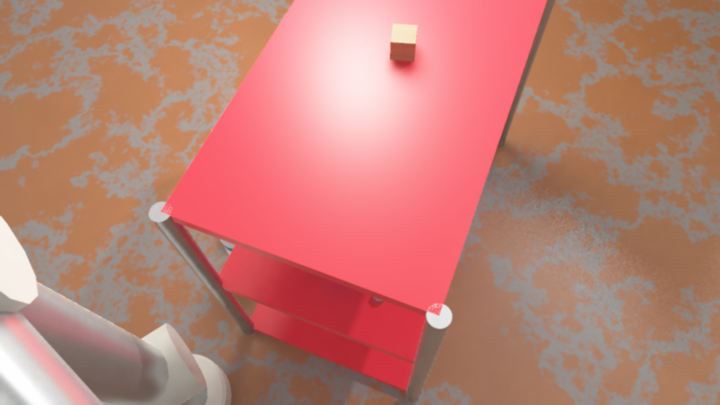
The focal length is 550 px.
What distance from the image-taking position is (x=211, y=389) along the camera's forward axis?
0.70m

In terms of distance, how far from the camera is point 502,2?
0.56 meters

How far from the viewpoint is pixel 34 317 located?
1.063 feet

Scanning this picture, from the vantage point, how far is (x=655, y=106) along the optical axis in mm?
935

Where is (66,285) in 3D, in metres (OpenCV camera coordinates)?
(-0.433, 0.123, 0.812)

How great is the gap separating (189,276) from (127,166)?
0.23m

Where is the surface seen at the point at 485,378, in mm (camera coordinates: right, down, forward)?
(167, 234, 733)

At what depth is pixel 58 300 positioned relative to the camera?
36.3cm

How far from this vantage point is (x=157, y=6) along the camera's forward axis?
42.68 inches

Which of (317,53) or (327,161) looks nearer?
(327,161)

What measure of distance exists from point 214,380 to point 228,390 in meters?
0.02

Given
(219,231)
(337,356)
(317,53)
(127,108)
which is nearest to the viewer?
(219,231)

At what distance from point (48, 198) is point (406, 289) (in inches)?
27.97

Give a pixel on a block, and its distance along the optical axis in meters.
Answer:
(403, 42), 0.508 meters

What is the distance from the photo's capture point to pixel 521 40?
537 mm

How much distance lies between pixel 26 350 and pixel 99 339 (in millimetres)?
161

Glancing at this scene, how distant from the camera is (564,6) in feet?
3.45

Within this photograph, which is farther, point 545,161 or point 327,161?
point 545,161
